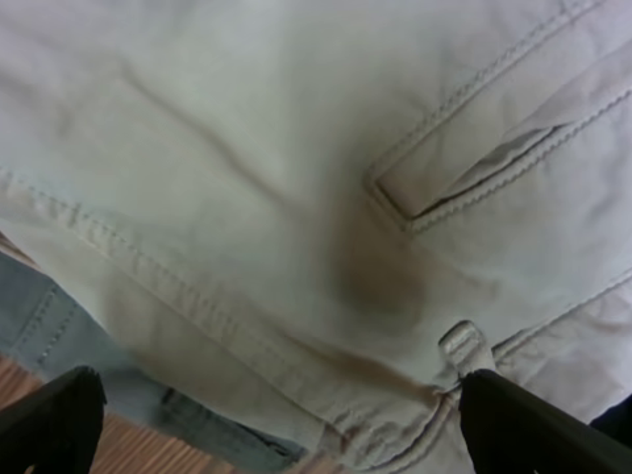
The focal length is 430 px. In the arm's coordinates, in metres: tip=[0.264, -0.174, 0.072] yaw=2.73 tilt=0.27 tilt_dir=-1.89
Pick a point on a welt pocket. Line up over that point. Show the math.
Welt pocket: at (469, 165)
Spot straight below the gripper: (281, 362)
Offset right in the picture ≈ 0.046 m
Offset up in the picture ≈ 0.050 m
Picture right, in the arm's axes = (cos(yaw), sin(yaw)) = (cos(2.73), sin(2.73)) = (-0.916, 0.400)
Picture up, in the arm's axes = (-sin(yaw), cos(yaw)) = (-0.400, -0.916)
Move = offset right · picture right + offset up · picture up = 0.046 · (-0.916, 0.400) + 0.050 · (-0.400, -0.916) = (-0.062, -0.027) m
Goal = tip + move = (0.264, -0.174) + (-0.062, -0.027) = (0.202, -0.201) m
Length of the move = √((-0.062)² + (-0.027)²) = 0.068 m
Already lined up (within 0.02 m)? 0.068 ≥ 0.02, so no
